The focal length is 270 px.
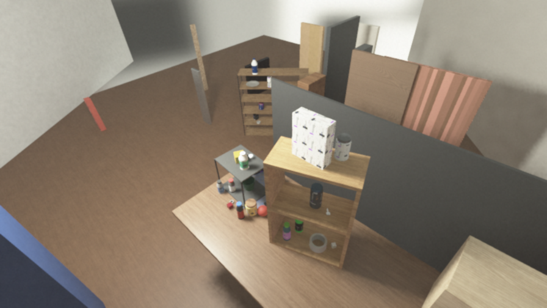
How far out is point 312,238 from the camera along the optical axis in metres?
1.550

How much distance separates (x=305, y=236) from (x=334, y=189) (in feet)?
1.981

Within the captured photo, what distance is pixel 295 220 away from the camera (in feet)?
5.164

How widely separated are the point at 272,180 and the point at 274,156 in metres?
0.154

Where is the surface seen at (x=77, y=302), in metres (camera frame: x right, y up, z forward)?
(-1.137, -0.861, 1.563)

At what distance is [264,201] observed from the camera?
1846mm

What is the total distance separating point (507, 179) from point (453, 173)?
209 mm

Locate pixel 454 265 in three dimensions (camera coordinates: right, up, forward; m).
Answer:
(0.709, -0.436, 1.057)

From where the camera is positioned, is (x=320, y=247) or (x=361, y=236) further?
(x=361, y=236)

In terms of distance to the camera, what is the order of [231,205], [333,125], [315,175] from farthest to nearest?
[231,205], [315,175], [333,125]

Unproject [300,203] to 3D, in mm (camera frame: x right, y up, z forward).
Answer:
(142, -259, 1406)

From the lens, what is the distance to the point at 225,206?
1.831 m

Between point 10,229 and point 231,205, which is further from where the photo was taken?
point 231,205

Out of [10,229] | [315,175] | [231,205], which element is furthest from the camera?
[231,205]

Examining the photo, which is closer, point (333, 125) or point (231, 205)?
point (333, 125)

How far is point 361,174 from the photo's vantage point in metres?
1.118

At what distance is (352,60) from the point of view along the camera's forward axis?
8.456 feet

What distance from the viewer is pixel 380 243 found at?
1.577m

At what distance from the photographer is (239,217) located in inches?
68.16

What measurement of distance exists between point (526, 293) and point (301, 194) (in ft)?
3.062

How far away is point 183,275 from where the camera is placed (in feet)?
7.432

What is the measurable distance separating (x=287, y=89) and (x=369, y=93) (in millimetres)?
1101

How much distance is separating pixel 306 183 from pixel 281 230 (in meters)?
0.745
